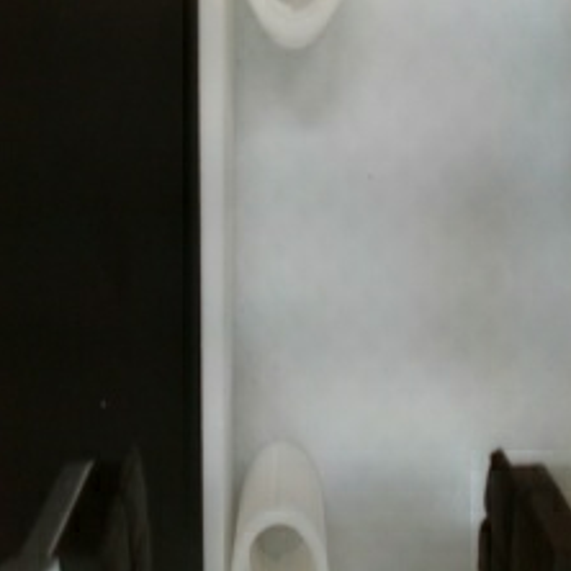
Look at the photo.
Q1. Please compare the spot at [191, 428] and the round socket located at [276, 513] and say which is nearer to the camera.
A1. round socket located at [276, 513]

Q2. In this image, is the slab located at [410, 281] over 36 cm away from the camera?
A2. No.

